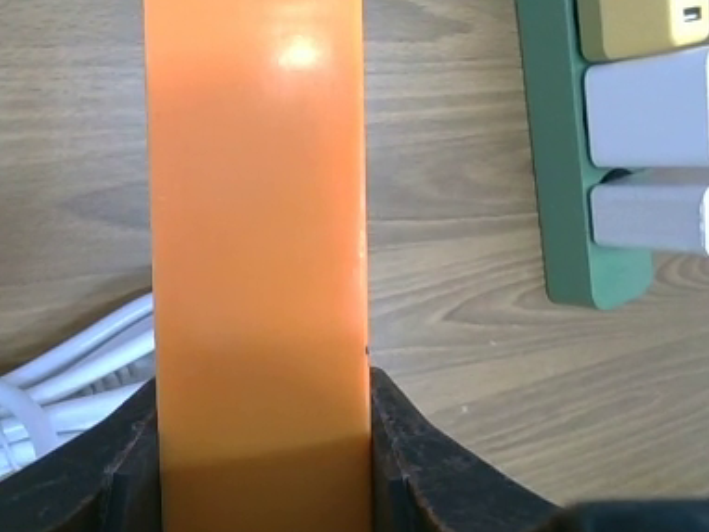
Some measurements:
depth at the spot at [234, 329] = 10 cm
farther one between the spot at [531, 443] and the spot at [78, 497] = The spot at [531, 443]
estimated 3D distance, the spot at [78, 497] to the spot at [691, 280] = 43 cm
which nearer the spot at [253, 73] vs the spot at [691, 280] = The spot at [253, 73]
